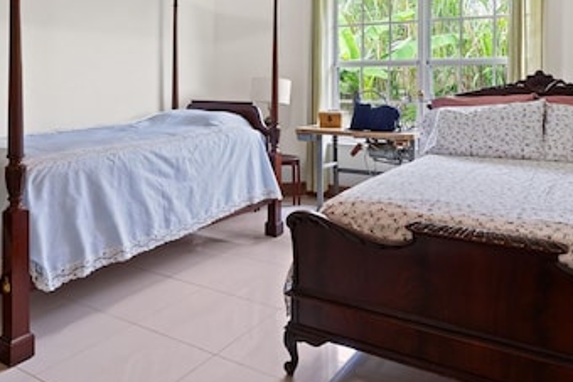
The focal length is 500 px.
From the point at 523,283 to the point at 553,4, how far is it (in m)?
3.09

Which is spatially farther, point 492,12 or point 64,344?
point 492,12

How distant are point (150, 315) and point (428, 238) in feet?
5.05

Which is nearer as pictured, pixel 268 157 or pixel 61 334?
pixel 61 334

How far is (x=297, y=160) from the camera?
4468 mm

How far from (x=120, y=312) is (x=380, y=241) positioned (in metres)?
1.51

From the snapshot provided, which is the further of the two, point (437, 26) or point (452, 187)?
point (437, 26)

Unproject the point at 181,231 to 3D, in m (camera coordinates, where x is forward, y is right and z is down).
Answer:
(3.04, -0.62, 0.22)

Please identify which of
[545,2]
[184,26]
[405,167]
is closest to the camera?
[405,167]

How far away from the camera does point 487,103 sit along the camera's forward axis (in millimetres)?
3525

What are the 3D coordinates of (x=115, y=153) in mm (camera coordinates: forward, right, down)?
(2648, -897, -205)

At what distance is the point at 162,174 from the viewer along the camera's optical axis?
2.91m

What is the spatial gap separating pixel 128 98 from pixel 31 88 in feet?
2.80

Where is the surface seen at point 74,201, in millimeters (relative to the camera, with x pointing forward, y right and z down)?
(2401, -994, 37)

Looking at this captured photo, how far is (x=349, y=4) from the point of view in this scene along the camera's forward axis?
4.83 m

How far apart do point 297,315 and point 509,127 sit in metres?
1.82

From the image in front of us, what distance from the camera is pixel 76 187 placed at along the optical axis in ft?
7.91

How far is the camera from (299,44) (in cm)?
496

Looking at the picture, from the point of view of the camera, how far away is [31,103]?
3363 millimetres

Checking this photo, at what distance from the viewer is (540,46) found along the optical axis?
381 centimetres

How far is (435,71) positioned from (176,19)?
2387mm

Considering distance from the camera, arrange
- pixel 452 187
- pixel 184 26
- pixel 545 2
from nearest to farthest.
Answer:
pixel 452 187 < pixel 545 2 < pixel 184 26

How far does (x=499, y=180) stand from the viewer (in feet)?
7.54
